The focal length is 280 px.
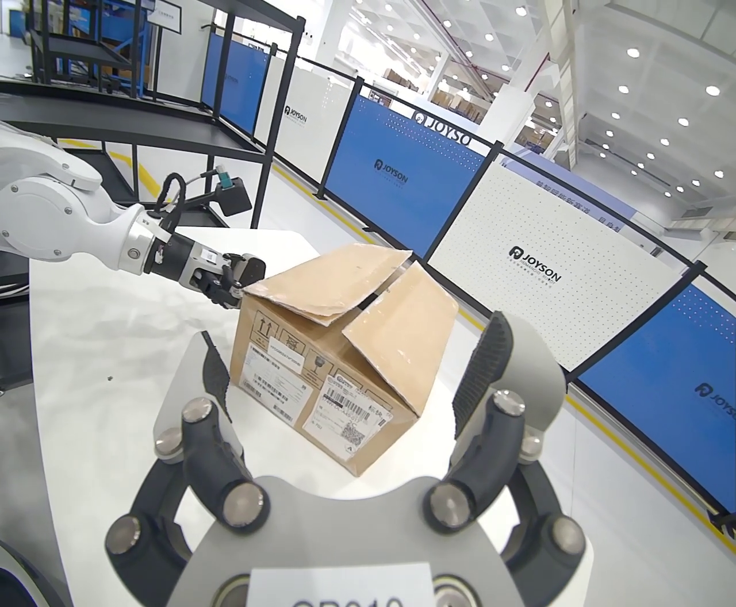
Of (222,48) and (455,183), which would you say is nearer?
(222,48)

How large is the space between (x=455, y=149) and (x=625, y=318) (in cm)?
176.6

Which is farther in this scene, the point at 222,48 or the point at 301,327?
the point at 222,48

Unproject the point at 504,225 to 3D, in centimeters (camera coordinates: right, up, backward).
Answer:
(112.5, 61.8, -217.0)

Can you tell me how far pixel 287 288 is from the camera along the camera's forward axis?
0.331 meters

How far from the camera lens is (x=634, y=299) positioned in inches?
70.10

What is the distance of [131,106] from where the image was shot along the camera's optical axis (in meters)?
0.738

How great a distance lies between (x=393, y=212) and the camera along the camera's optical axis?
2710 millimetres

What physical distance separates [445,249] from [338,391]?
2.396m

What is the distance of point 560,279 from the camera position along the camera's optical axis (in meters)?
2.028

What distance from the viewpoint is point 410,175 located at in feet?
8.224

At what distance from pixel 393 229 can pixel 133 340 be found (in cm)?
257.6

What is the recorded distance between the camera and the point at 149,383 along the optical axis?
14.03 inches

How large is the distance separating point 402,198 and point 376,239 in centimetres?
45.6

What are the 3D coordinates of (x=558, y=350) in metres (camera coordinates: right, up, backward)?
(1.532, -0.373, -2.143)

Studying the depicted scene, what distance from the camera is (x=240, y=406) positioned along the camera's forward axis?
15.02 inches

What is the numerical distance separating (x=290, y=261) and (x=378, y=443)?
50.0 cm

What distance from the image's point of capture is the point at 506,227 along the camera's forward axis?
7.101 ft

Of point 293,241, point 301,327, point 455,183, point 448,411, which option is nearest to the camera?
point 301,327

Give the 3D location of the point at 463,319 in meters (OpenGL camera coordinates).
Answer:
(0.802, -0.134, -2.213)

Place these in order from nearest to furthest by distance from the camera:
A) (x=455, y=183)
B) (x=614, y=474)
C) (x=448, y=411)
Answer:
(x=448, y=411) → (x=614, y=474) → (x=455, y=183)

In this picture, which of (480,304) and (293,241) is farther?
(480,304)

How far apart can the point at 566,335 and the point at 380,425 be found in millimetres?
2345
